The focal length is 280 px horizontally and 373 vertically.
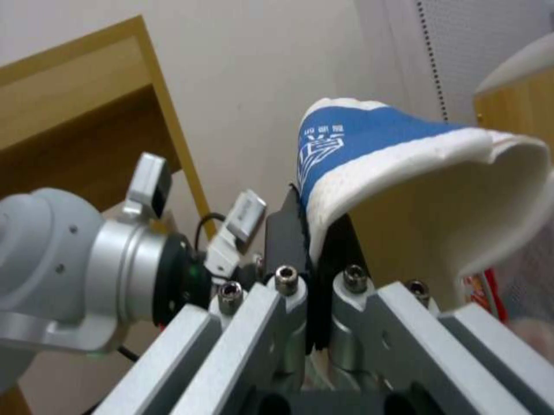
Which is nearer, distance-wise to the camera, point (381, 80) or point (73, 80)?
point (73, 80)

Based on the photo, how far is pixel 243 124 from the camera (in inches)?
51.75

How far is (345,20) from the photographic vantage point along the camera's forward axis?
1415mm

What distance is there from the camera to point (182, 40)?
3.972ft

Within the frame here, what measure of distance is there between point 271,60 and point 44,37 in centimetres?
90.4

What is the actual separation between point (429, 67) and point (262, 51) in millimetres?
719

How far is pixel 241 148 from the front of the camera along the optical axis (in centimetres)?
132.1

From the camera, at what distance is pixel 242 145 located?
1.321m

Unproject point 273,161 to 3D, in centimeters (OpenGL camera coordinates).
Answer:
(-2.0, 16.6, -136.7)

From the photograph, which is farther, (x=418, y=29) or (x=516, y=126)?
(x=418, y=29)

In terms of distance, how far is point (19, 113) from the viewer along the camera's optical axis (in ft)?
1.581

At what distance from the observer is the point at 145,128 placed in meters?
0.770

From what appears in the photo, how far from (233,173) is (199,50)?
0.432 meters

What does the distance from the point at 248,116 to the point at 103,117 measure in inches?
31.05

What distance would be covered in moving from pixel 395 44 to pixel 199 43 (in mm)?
806

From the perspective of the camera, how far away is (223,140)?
1.294 meters

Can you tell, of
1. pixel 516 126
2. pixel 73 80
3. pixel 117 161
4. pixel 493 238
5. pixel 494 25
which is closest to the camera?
pixel 493 238

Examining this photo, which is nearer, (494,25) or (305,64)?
(494,25)

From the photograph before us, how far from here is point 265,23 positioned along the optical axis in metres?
1.301

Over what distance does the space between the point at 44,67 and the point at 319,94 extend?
44.72 inches

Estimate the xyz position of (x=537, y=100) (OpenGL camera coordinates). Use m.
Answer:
(0.543, 0.167, -0.579)

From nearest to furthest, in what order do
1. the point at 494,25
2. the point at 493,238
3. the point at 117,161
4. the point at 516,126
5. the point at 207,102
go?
1. the point at 493,238
2. the point at 516,126
3. the point at 117,161
4. the point at 494,25
5. the point at 207,102

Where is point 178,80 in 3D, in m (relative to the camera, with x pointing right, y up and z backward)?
(-0.431, 0.414, -1.221)
